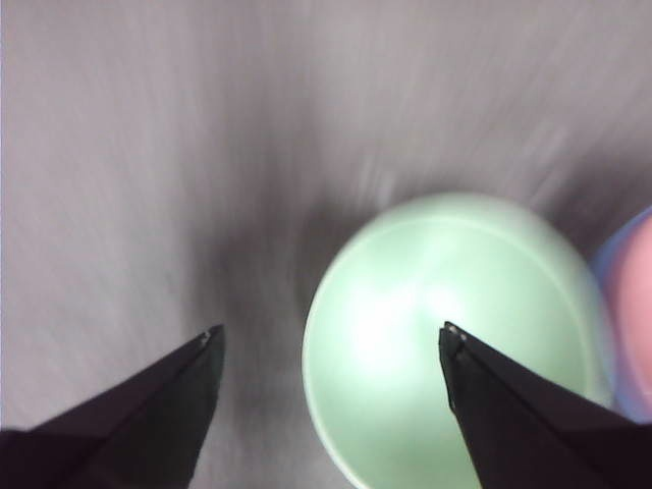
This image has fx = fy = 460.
the green bowl near column 408, row 341 distance from viewpoint - 11.3 inches
camera depth of pixel column 508, row 258 - 10.1 inches
pixel column 157, row 295 range from camera - 11.5 inches
measured depth of pixel column 177, row 210 - 12.0 inches
pixel column 483, row 408 camera depth - 4.1 inches
distance from camera to pixel column 567, row 472 - 2.9 inches
